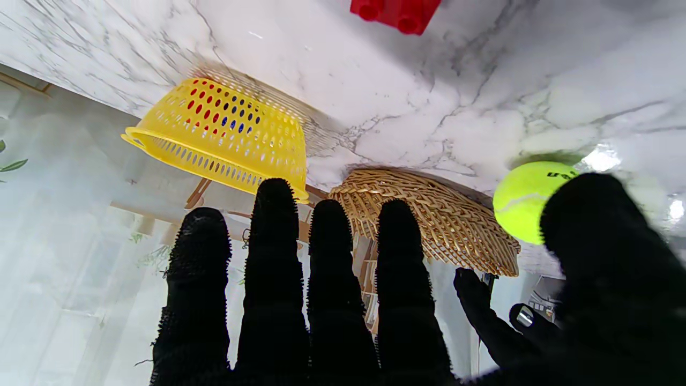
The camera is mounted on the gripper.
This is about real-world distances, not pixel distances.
How far would I have to move to get from pixel (189, 291) to pixel (425, 37) in a straight line? Answer in a sentence.
Pixel (425, 37) lies at a distance from pixel (189, 291) of about 15.2 cm.
Give me the depth of pixel (425, 37). Answer in a sentence.
The distance between the lens and pixel (425, 37) is 14.6 cm.
What's the length of the vector from pixel (219, 136) to pixel (222, 94)? Answer in a sentence.
Pixel (222, 94) lies at a distance from pixel (219, 136) of about 4.3 cm.
